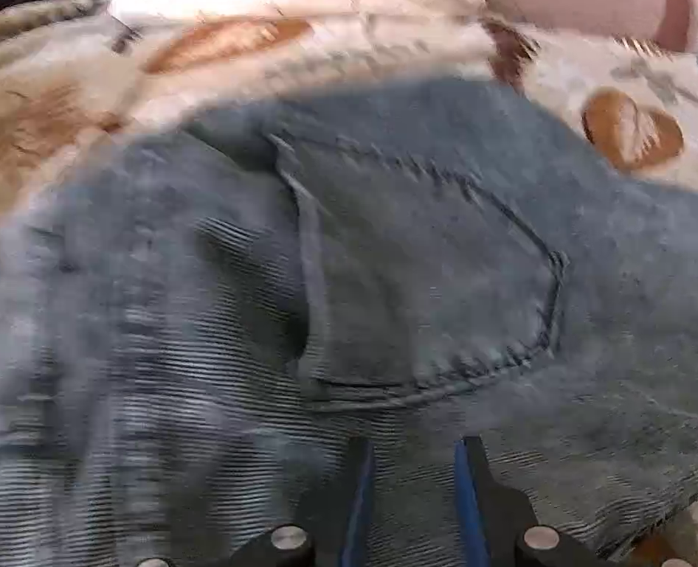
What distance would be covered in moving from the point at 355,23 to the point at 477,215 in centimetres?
29.4

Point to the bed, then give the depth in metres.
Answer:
[633, 122], 0.325 metres

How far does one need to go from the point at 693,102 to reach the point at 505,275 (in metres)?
0.459

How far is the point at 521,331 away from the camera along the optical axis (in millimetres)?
160

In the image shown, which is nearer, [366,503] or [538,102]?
[366,503]

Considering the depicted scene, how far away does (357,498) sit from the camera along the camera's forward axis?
8.5 centimetres

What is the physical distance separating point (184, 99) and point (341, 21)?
7.36 inches

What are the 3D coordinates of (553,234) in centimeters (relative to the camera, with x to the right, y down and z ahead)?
(9.0, -2.3, 18.6)

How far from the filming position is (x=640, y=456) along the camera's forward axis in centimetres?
12.8

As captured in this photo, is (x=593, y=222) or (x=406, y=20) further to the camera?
(x=406, y=20)

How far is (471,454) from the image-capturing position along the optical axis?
0.099 meters

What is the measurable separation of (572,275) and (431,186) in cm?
7.2

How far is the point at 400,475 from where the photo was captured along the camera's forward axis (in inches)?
4.80

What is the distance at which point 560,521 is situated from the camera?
11.1cm

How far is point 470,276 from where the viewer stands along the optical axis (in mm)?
168

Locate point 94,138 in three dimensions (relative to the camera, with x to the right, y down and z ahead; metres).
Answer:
(-0.160, -0.093, 0.242)

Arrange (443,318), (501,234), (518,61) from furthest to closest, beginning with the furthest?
1. (518,61)
2. (501,234)
3. (443,318)

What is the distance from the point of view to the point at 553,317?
16.6cm
